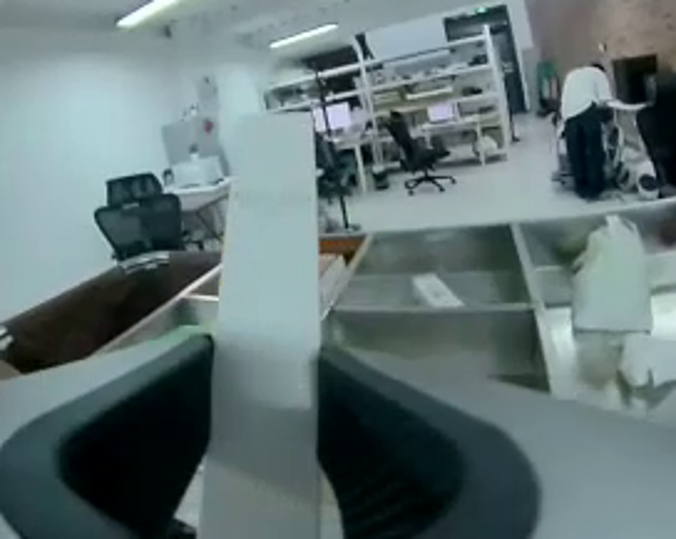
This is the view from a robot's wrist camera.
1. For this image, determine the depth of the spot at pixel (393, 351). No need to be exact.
0.42 m.
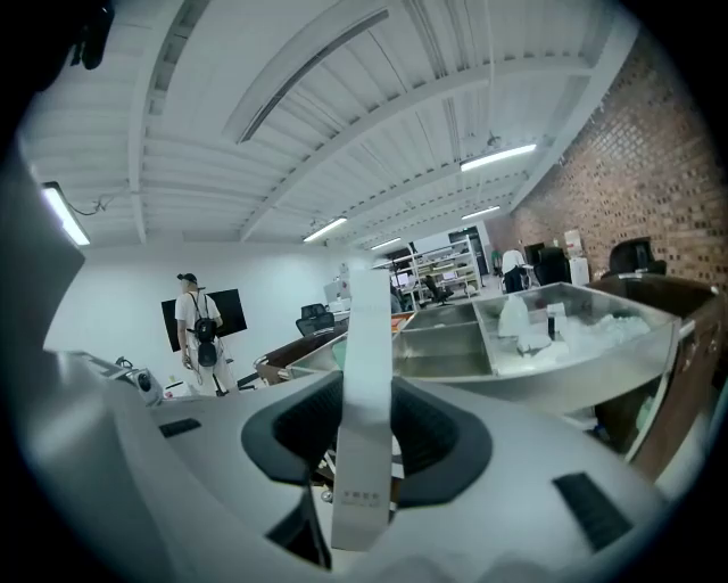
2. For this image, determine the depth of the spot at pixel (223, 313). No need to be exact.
2.34 m.
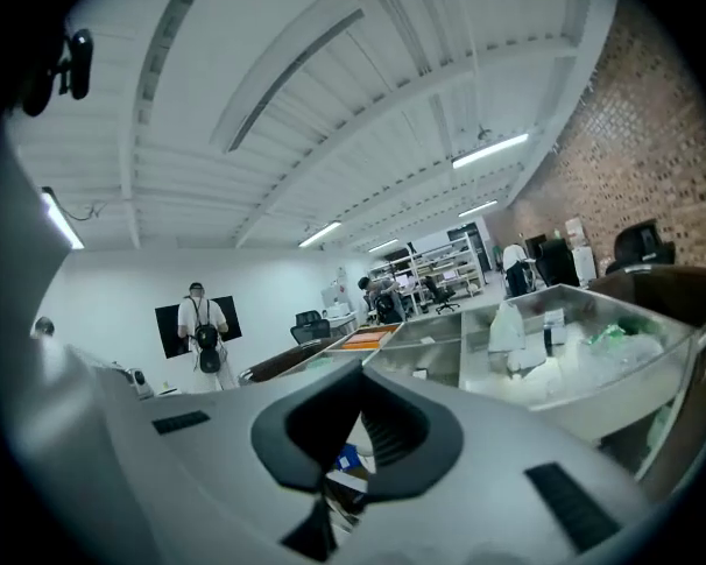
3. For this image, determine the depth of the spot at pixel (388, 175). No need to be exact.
2.56 m.
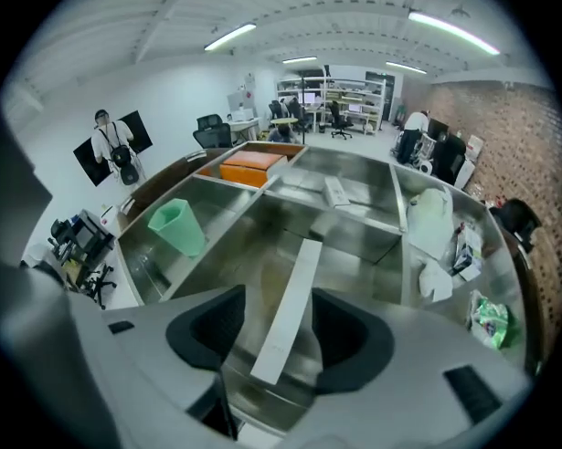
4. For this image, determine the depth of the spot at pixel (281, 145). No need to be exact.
0.35 m.
